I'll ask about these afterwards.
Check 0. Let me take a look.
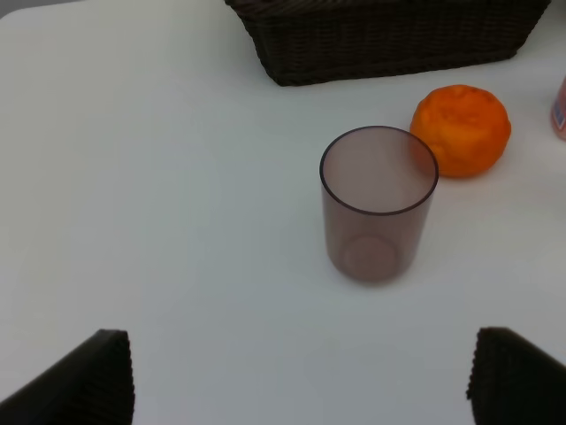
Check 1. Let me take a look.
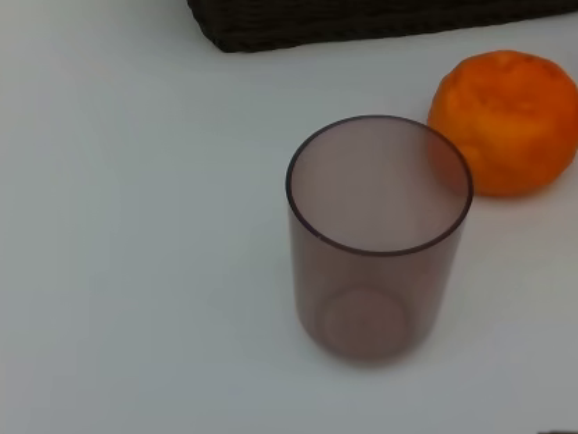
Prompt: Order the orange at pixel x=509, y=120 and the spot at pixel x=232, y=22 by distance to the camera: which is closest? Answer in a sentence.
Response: The orange at pixel x=509, y=120 is closest.

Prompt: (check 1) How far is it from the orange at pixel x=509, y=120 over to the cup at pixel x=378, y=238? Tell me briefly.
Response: Around 9.0 cm.

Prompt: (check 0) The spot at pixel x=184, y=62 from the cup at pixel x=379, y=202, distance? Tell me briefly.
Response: Best guess: 27.0 cm.

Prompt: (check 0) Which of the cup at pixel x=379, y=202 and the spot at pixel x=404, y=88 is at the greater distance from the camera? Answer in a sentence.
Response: That's the spot at pixel x=404, y=88.

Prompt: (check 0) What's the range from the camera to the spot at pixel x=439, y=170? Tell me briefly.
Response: Approximately 43.8 cm.

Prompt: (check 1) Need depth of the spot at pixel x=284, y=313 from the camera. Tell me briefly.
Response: 41.3 cm.

